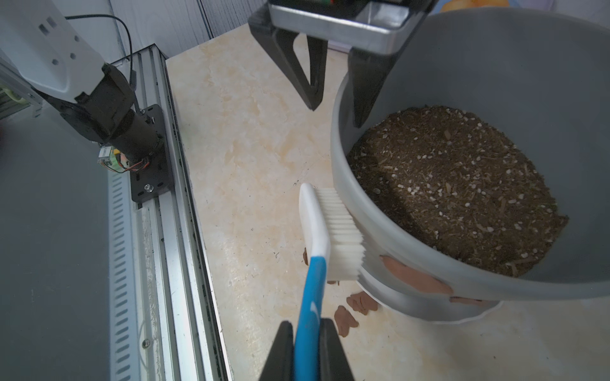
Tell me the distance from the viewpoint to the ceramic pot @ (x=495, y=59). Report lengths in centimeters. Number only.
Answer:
18.2
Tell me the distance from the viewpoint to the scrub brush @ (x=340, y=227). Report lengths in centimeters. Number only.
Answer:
11.7
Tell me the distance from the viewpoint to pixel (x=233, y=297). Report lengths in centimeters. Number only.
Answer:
28.0
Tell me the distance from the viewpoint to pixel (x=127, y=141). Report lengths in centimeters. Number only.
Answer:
34.1
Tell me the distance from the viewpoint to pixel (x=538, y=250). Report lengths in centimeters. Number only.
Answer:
16.0
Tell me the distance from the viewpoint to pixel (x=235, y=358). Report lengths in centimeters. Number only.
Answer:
25.4
